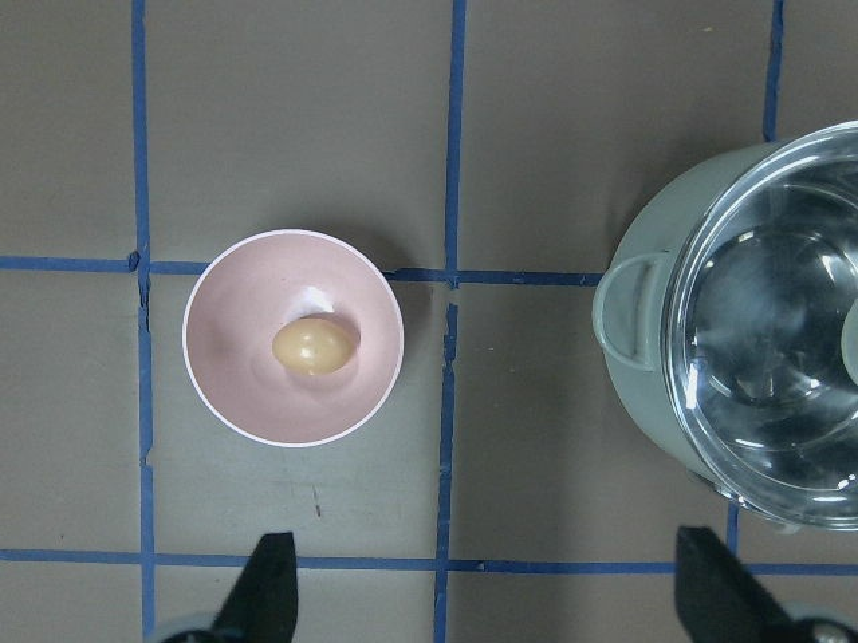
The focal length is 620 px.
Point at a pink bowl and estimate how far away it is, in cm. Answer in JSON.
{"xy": [278, 277], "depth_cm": 47.0}
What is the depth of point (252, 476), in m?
0.500
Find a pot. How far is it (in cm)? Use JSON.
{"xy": [725, 311], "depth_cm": 44.9}
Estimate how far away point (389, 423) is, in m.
0.498
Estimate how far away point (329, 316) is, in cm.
48.3
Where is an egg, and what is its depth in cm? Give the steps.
Position in the image: (314, 347)
Edge pixels: (272, 346), (354, 346)
Apparent size = 354 - 272 = 82 px
Actual size ~ 5.9 cm
Depth = focal length * actual size / apparent size = 620 * 5.9 / 82 = 44.6 cm
